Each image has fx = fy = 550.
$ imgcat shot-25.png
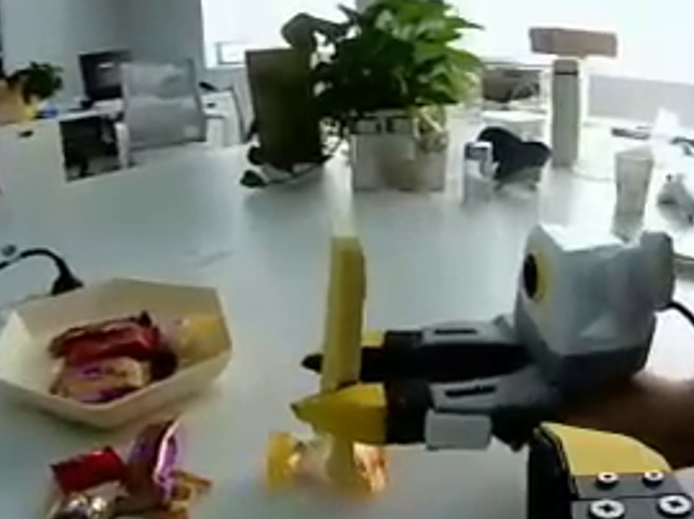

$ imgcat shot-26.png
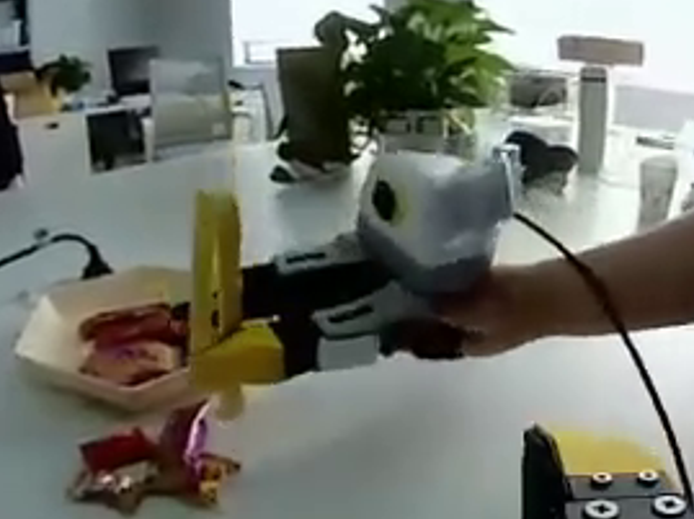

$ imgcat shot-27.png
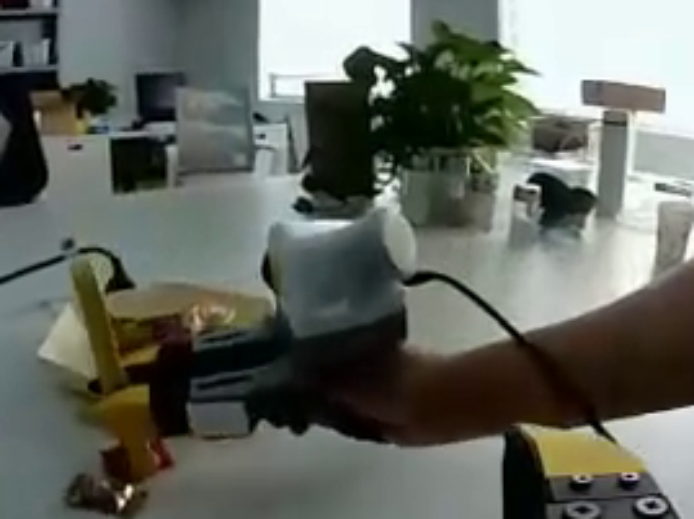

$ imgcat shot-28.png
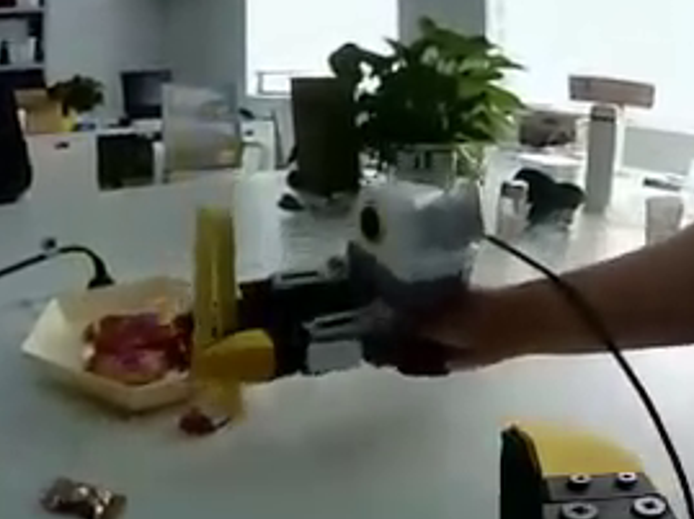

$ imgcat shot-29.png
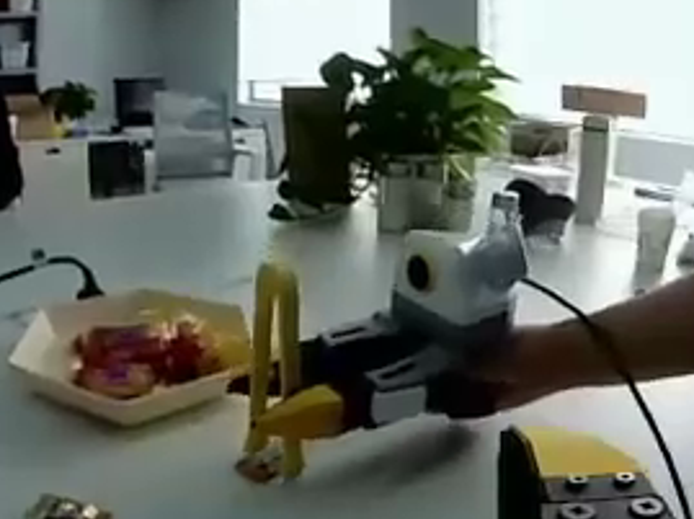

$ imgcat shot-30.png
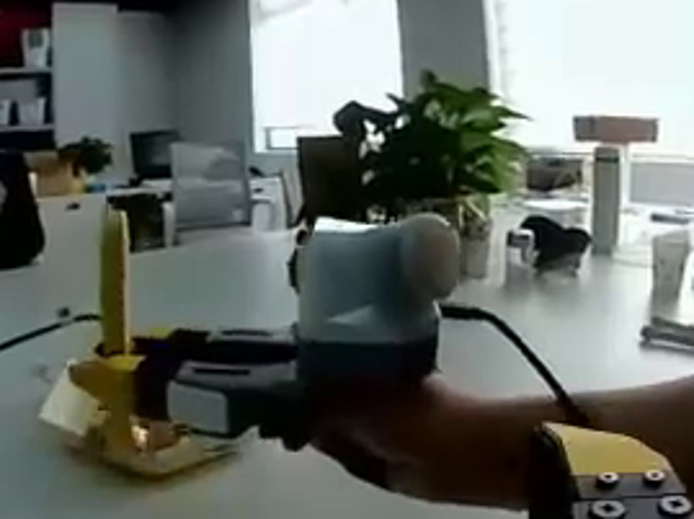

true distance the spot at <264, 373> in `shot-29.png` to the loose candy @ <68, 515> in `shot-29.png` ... 142 mm
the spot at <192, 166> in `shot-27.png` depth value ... 2713 mm
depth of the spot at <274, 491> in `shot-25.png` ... 299 mm
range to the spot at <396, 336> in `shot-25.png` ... 318 mm
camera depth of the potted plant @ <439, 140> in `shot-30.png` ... 924 mm
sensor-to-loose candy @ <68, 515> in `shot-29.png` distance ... 251 mm
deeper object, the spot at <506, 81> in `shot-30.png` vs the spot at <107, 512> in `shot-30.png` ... The spot at <506, 81> in `shot-30.png`
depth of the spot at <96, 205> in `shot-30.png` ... 2659 mm
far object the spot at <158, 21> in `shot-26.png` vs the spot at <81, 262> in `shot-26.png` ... The spot at <158, 21> in `shot-26.png`
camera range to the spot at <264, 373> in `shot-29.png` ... 308 mm
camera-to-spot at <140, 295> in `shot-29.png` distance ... 508 mm
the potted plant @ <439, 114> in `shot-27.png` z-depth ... 920 mm
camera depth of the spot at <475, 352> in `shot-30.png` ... 614 mm
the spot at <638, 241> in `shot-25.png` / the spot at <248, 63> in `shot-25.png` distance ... 1091 mm
